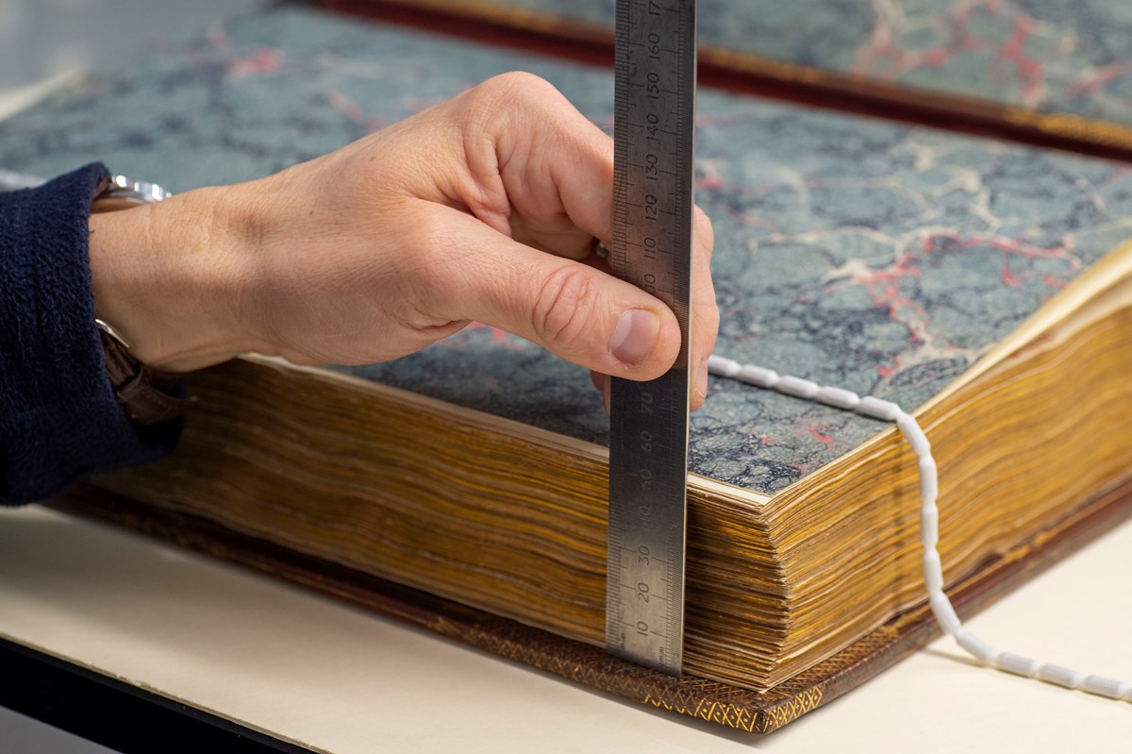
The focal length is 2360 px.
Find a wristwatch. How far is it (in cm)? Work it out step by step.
Position in the image: (115, 347)
Endpoints: (118, 175), (145, 423)
Size in the image = sqrt((145 - 118)^2 + (423 - 175)^2) = 249 px
True size ≈ 6.4 cm
Depth = focal length * true size / size in the image = 2360 * 6.4 / 249 = 60.7 cm
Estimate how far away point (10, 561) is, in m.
0.632
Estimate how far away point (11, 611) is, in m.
0.606
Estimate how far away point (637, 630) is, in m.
0.567
